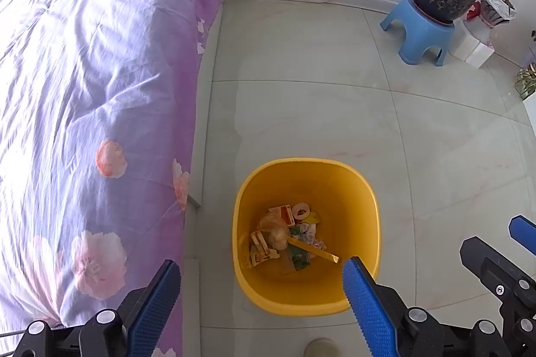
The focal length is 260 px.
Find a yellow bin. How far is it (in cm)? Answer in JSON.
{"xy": [331, 187], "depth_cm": 45.2}
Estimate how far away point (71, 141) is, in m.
0.260
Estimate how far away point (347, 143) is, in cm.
79.3
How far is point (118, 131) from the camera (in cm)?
27.3
